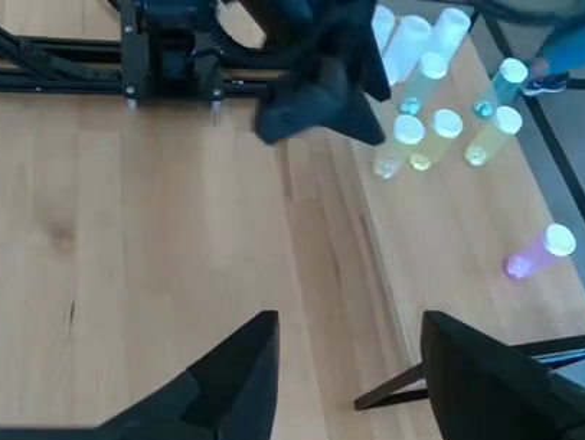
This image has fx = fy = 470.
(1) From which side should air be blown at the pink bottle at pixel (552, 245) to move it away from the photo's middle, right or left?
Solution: Left.
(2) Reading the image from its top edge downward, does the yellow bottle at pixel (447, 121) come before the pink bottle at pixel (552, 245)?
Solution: Yes.
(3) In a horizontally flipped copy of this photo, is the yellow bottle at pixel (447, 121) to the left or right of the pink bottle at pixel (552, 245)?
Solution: Right.
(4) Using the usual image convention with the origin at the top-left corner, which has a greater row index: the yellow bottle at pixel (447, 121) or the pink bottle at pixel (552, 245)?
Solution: The pink bottle.
